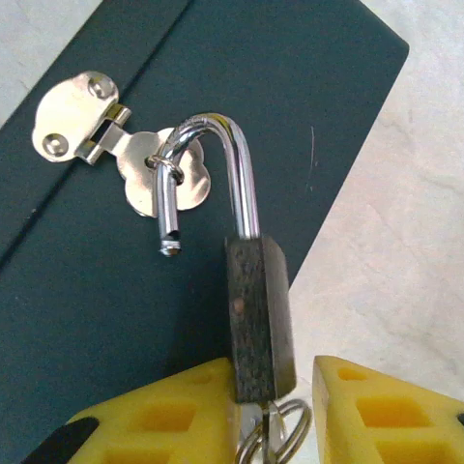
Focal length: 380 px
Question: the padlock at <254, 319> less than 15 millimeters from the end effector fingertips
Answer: No.

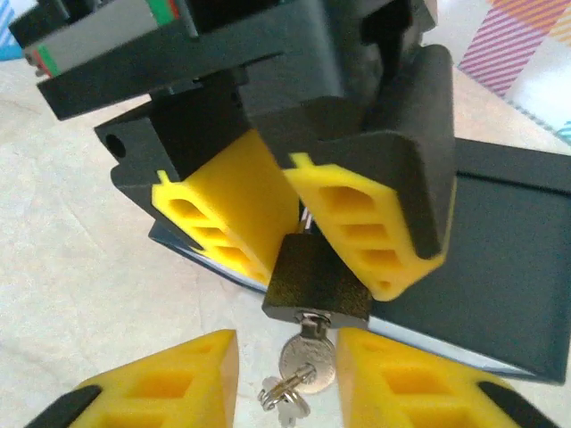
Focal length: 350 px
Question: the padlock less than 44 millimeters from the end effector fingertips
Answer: Yes.

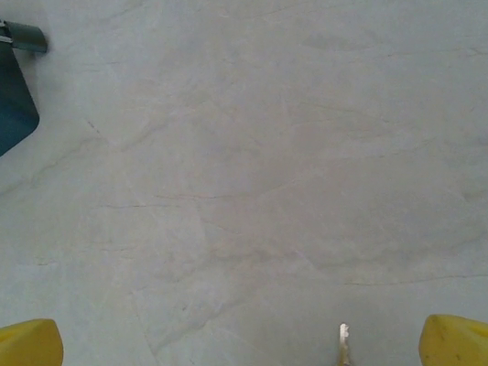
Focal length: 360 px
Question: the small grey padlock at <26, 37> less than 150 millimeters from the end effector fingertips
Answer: No.

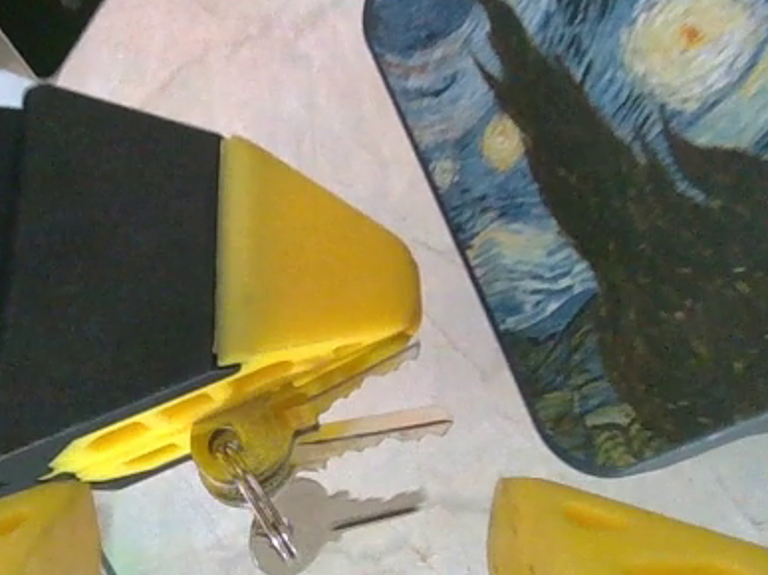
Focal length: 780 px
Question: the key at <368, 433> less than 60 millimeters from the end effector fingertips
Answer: Yes.

